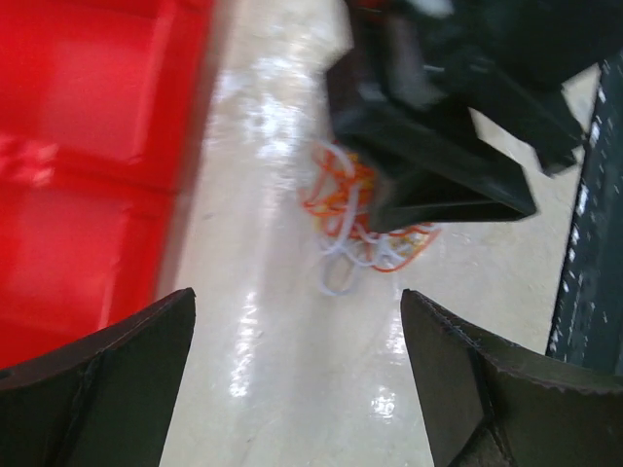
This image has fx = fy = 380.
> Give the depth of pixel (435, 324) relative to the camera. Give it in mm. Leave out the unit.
107
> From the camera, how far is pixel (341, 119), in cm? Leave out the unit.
8.8
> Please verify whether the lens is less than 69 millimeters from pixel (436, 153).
No.
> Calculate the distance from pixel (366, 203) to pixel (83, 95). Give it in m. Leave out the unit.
0.203
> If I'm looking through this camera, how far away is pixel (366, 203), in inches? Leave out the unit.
9.6
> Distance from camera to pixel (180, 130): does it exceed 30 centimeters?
No.
